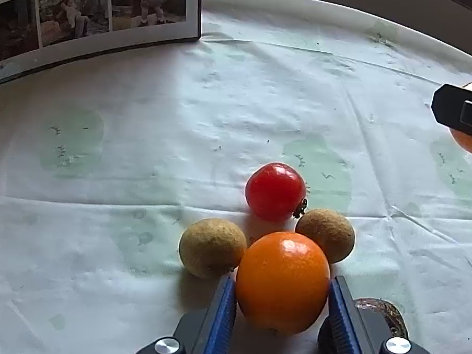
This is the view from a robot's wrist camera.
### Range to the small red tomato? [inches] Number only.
6.0

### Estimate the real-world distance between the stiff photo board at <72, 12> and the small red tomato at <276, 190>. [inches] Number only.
9.2

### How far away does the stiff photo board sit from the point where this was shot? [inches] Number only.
7.5

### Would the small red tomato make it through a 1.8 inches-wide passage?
Yes.

